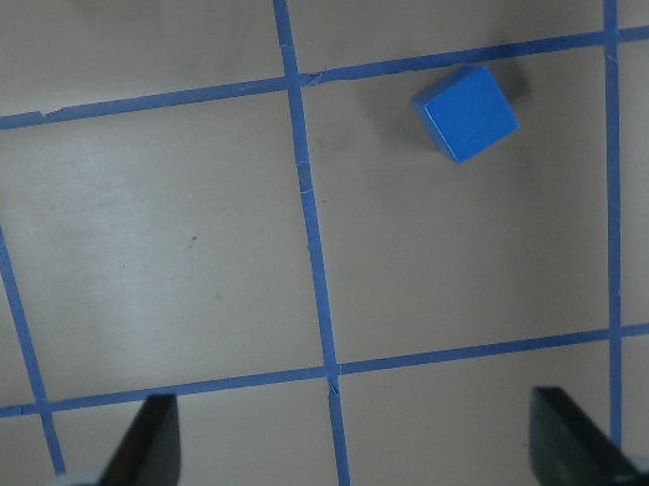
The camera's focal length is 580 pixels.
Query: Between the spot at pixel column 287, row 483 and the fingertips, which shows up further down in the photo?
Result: The spot at pixel column 287, row 483
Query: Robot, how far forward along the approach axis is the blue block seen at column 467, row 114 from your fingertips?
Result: 240 millimeters
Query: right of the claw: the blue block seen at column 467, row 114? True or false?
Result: True
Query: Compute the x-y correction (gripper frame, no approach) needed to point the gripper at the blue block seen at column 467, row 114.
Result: Right by 95 millimeters / up by 86 millimeters
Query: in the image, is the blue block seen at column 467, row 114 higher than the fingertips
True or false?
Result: True
